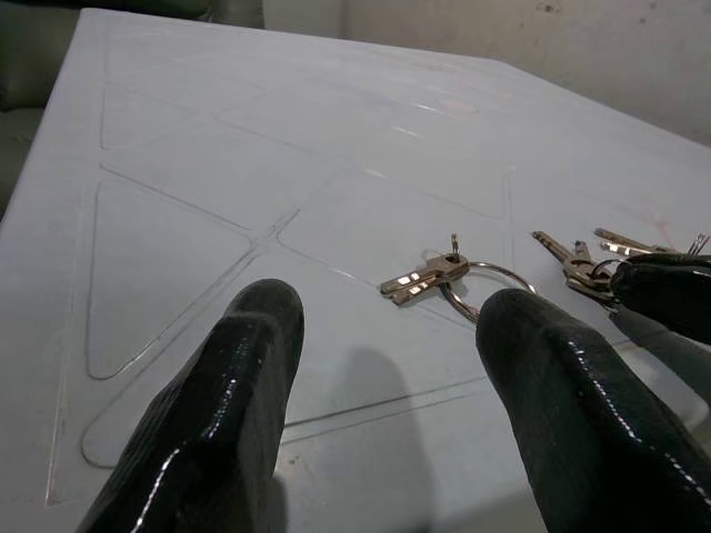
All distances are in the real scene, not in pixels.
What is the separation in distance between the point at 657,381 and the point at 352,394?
121 millimetres

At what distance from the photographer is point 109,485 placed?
60 millimetres

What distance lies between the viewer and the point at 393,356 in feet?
0.498

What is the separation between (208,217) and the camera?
0.206m

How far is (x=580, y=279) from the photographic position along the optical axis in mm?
216

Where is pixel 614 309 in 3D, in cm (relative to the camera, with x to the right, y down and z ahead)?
(11.8, 2.1, 20.8)

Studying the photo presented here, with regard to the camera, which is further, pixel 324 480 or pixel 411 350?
pixel 411 350

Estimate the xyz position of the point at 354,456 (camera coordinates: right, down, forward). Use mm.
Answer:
(-1, 50, 116)

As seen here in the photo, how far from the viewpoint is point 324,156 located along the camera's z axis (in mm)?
300

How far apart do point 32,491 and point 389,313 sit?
11.5 cm

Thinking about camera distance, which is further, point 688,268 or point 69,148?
point 69,148

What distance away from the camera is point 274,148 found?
29.6 cm

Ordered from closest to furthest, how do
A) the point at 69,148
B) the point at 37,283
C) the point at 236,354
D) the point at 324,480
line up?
the point at 236,354 → the point at 324,480 → the point at 37,283 → the point at 69,148

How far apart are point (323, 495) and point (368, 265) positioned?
10.6 cm

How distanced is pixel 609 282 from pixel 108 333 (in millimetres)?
208

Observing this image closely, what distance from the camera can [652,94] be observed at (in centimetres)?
82.6

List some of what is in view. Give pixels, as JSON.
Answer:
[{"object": "large ring", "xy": [473, 287]}]

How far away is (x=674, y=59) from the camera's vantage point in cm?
80.5
